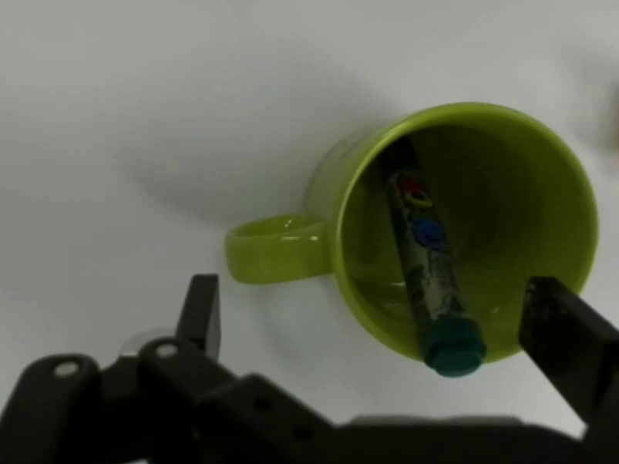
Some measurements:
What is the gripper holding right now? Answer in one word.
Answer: Nothing
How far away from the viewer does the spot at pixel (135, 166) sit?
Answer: 10.1 inches
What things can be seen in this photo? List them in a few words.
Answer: Green mug, marker, black gripper, white surface
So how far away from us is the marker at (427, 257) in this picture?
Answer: 7.6 inches
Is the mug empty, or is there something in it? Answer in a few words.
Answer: Something is in it
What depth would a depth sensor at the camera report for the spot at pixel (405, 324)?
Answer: 7.8 inches
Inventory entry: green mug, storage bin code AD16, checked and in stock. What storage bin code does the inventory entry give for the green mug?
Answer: The storage bin code for the green mug is AD16.
